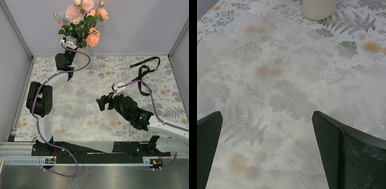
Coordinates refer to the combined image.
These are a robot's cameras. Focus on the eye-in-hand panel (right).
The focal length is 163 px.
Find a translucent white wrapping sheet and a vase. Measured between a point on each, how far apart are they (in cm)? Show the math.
Translucent white wrapping sheet: pixel (270, 76), depth ~ 42.9 cm
Vase: pixel (319, 4), depth ~ 44.3 cm
Offset across the image ~ 24.3 cm
Depth offset = 44.3 - 42.9 = 1.4 cm
Straight-line distance = sqrt(offset across the image**2 + depth offset**2) = sqrt(24.3**2 + 1.4**2) = 24.3 cm
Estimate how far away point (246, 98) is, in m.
0.41
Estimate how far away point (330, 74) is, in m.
0.40
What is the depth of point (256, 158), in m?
0.34
